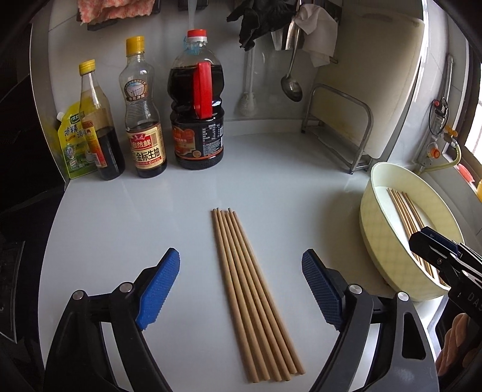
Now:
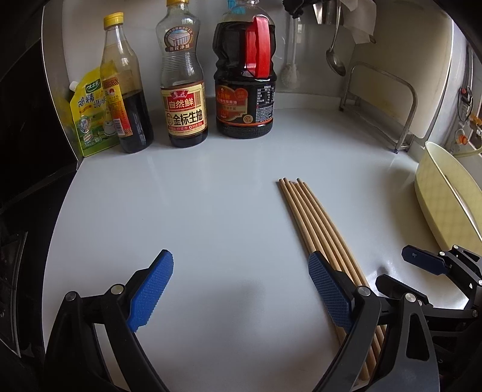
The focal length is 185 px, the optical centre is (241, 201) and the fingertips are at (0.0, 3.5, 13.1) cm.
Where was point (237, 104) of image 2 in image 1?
[187, 142]
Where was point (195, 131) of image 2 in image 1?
[154, 165]
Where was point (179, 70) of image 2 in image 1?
[139, 115]
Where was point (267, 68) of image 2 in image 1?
[210, 109]
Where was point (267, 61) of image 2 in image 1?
[210, 102]
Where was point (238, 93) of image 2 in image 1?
[186, 133]
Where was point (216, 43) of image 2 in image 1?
[169, 87]
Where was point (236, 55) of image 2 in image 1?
[185, 99]
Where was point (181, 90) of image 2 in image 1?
[140, 133]
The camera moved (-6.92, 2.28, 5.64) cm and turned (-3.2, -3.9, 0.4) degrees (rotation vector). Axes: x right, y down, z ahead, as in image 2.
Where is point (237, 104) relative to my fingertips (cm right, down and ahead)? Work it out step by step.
Same point in image 1: (187, 142)
Lens distortion: too large to triangulate
Estimated depth ≈ 24.8 cm
Right of the camera ≈ -0.5 cm
Down from the camera ≈ -14.4 cm
From the fingertips = (right, down, depth) − fingertips = (-0.5, -14.4, 24.8) − (0.0, 3.5, 13.1) = (-0.5, -17.9, 11.7) cm
Would closing now pinch that exact spot? no
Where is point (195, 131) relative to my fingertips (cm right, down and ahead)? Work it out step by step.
Same point in image 1: (154, 165)
Lens distortion: too large to triangulate
Estimated depth ≈ 26.0 cm
Right of the camera ≈ -7.0 cm
Down from the camera ≈ -10.6 cm
From the fingertips = (right, down, depth) − fingertips = (-7.0, -10.6, 26.0) − (0.0, 3.5, 13.1) = (-7.0, -14.1, 12.9) cm
Would closing now pinch that exact spot? no
